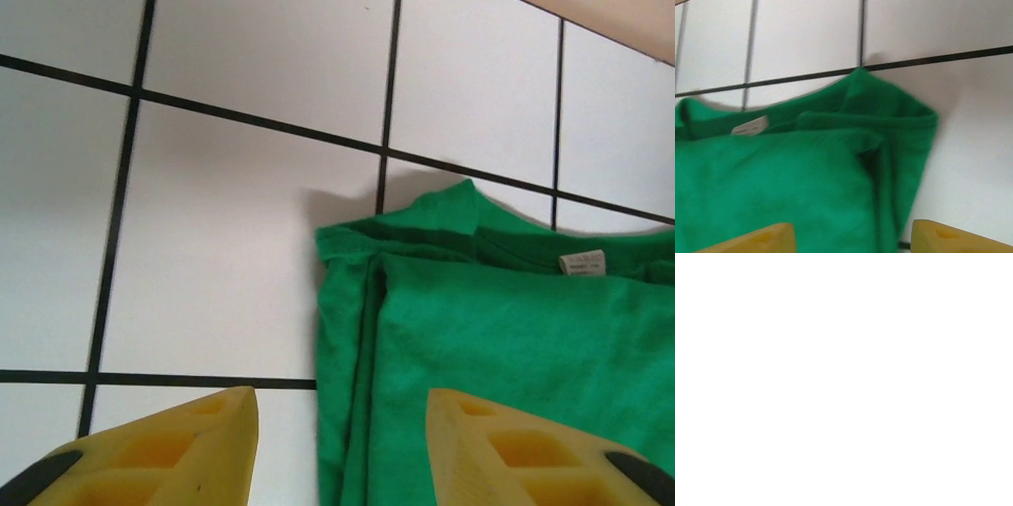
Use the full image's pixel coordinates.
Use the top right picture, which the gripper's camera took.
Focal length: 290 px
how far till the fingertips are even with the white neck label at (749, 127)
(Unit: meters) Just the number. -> 0.125
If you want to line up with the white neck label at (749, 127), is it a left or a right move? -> left
